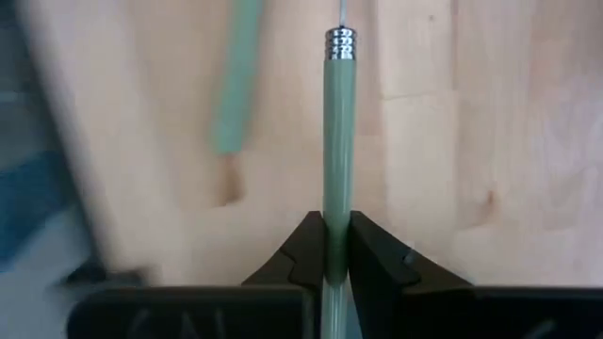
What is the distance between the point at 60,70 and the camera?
154 mm

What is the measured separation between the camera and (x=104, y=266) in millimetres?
186

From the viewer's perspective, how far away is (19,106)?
0.517 feet

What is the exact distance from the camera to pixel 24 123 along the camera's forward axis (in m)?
0.160

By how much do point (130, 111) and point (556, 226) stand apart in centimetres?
27.7

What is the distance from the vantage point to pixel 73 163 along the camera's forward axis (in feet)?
0.550

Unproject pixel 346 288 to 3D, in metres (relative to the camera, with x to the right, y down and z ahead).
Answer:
(0.013, 0.036, 0.093)

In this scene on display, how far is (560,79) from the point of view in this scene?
177 mm

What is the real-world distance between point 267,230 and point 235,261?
29 mm

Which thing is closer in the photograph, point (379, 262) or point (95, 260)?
point (379, 262)

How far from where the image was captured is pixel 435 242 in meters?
0.199

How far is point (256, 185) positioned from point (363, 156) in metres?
0.065

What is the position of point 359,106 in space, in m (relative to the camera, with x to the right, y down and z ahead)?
(0.031, -0.036, 0.171)

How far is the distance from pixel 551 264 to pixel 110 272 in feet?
0.971

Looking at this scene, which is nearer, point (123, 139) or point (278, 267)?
point (278, 267)

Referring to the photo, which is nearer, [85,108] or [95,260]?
[85,108]

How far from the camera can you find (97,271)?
0.611ft

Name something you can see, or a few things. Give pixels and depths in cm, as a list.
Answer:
- light green handle (336,203): 8.6 cm
- metal collar (340,44): 7.8 cm
